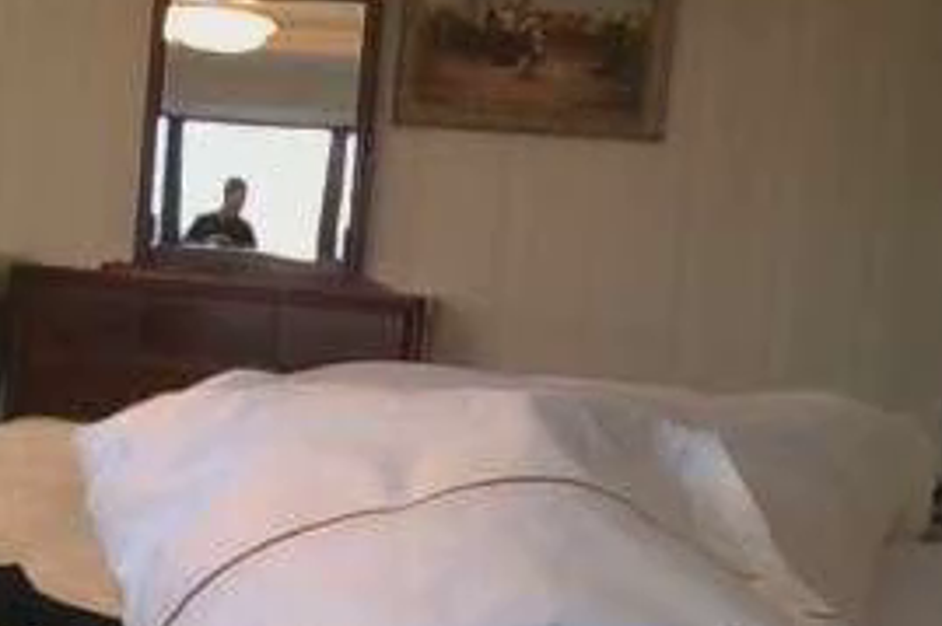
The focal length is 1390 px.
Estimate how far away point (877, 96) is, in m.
3.914
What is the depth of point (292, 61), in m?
4.112
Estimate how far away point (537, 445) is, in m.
0.753
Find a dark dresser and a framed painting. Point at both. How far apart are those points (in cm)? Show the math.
Dark dresser: at (106, 340), depth: about 378.7 cm
Framed painting: at (537, 29), depth: about 402.9 cm
Gap across the image: about 151.9 cm
Depth gap = 402.9 - 378.7 = 24.2 cm
Straight-line distance = sqrt(gap across the image^2 + depth gap^2) = sqrt(151.9^2 + 24.2^2) = 153.8 cm
